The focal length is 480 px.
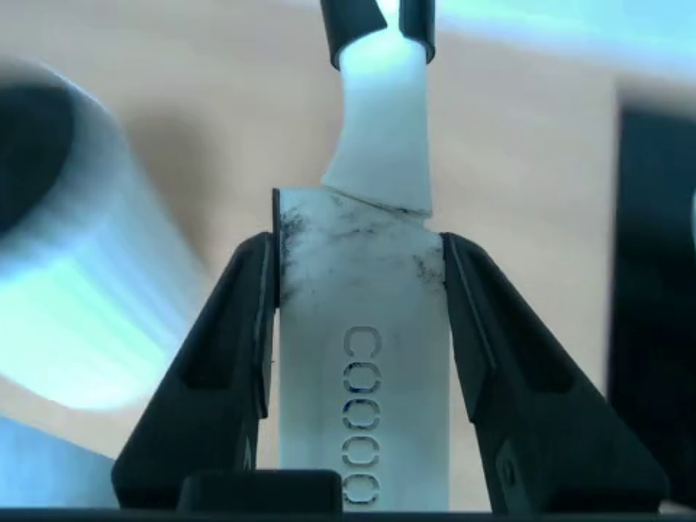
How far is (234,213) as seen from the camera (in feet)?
1.621

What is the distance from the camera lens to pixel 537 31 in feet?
1.902

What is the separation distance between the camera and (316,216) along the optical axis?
14.4 cm

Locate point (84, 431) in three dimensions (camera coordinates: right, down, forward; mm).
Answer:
(-215, 139, 371)

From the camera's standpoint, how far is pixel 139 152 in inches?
20.97

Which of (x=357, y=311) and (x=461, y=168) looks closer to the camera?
(x=357, y=311)

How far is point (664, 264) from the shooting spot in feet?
1.584

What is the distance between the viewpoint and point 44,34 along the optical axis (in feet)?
2.132

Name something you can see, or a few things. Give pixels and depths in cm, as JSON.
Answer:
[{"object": "blade", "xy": [363, 377], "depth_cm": 13.3}]

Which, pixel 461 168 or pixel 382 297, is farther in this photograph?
pixel 461 168

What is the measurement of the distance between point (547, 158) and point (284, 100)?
0.321 meters

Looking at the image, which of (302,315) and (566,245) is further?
(566,245)

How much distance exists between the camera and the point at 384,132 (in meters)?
0.149

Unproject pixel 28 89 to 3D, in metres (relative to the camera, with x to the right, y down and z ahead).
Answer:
(-0.202, -0.109, 0.285)

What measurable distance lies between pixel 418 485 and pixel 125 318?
0.237 m

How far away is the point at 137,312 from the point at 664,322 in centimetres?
45.9

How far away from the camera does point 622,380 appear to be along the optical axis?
419mm

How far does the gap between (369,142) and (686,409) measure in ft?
1.362
